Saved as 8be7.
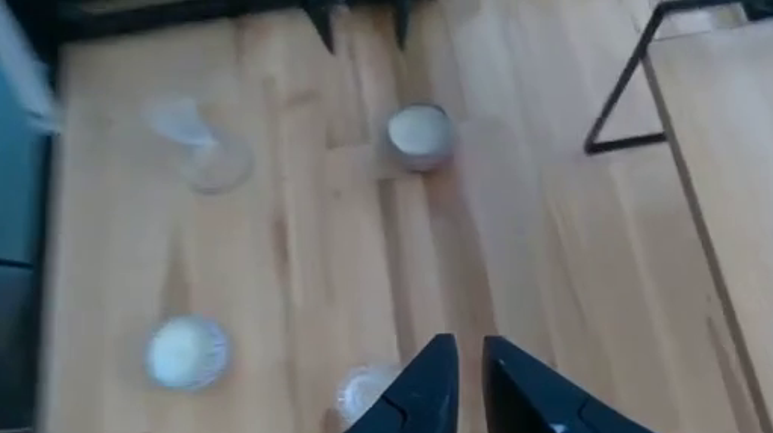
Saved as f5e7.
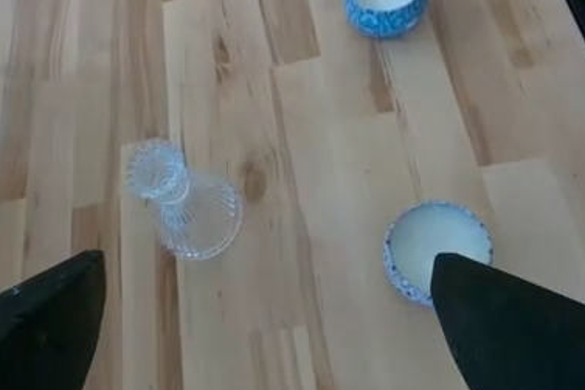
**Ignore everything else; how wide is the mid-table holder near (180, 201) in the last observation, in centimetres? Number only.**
5.7

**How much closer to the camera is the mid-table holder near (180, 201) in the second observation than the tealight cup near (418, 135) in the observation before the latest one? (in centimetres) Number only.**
12.1

